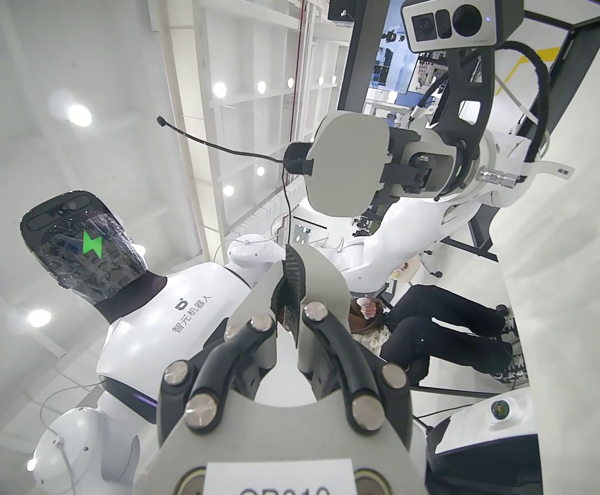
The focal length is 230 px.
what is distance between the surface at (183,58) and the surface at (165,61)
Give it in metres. About 0.190 m apart.
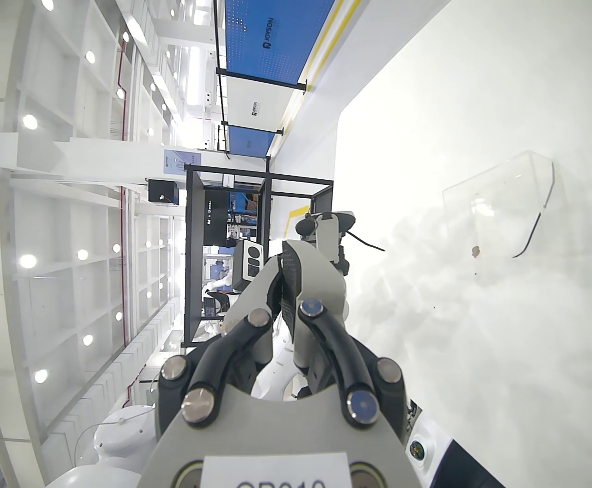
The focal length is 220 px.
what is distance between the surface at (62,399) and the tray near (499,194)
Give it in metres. About 4.597 m apart.
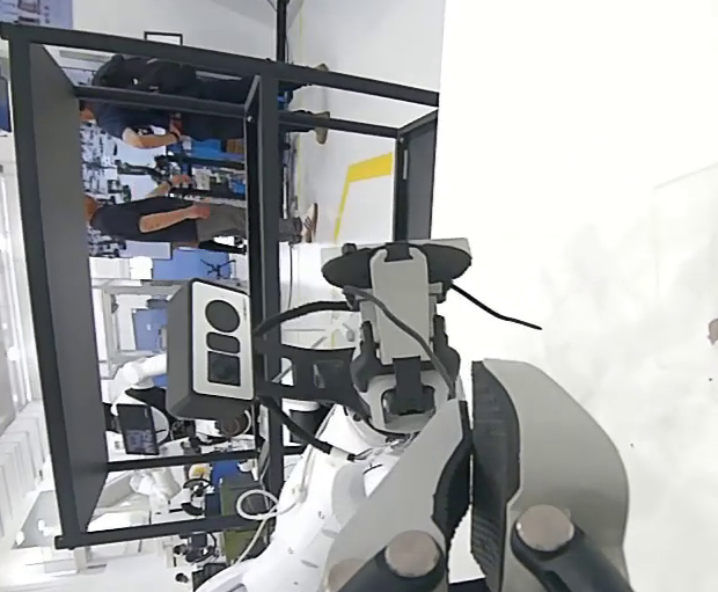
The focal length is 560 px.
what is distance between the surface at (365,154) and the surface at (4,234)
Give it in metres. About 3.634 m apart.
